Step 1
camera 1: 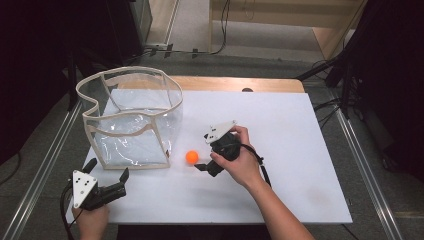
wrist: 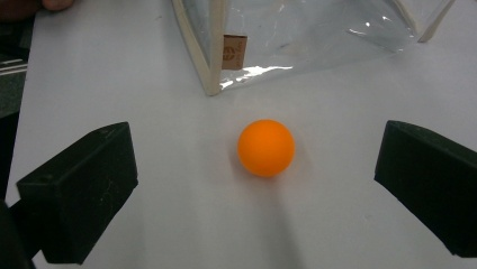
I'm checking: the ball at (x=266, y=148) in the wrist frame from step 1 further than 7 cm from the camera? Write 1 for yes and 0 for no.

1

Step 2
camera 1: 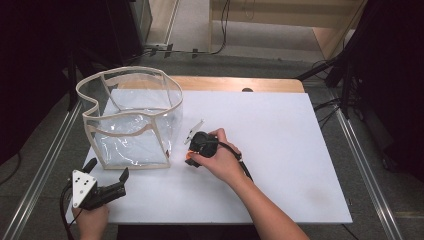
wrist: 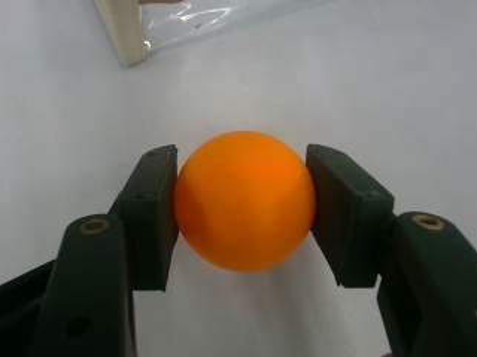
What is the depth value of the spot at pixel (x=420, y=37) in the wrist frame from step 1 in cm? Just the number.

25.5

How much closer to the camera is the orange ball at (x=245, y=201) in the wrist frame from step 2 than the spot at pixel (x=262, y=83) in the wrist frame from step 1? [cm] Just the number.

14.1

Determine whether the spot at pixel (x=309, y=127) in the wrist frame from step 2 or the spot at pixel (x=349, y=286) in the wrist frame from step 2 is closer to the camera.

spot at pixel (x=349, y=286) in the wrist frame from step 2

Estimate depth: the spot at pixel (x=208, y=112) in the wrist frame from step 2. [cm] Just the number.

13.0

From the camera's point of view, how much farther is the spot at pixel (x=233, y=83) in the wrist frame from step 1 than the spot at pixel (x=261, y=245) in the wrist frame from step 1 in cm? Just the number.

6.4

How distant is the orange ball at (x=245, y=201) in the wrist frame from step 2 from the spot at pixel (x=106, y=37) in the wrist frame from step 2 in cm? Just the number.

10.1

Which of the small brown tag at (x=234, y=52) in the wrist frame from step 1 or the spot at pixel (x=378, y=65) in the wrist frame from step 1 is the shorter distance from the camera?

small brown tag at (x=234, y=52) in the wrist frame from step 1

